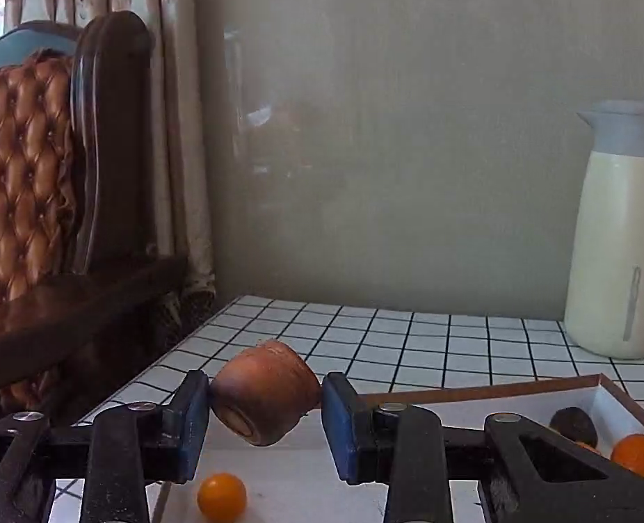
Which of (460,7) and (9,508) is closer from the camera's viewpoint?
(9,508)

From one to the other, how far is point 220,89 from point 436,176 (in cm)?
32.5

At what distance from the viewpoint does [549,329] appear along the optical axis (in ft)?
1.950

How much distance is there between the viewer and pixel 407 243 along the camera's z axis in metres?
0.686

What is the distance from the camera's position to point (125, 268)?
0.600 meters

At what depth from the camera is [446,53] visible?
0.613 metres

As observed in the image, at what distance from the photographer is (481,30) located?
593 millimetres

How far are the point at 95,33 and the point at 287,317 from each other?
43.5cm

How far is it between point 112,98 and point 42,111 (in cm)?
9.8

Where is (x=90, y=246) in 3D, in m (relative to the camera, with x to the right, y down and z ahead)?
(-0.274, -0.018, 0.576)

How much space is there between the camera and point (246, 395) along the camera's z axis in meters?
0.140

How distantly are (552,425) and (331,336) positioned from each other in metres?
0.292

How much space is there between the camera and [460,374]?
0.499 m

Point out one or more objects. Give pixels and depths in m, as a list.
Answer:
- brown fruit (266, 391): 0.141 m

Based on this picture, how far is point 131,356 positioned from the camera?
622mm

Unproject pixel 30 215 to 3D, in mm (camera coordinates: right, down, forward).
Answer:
(-359, -58, 573)
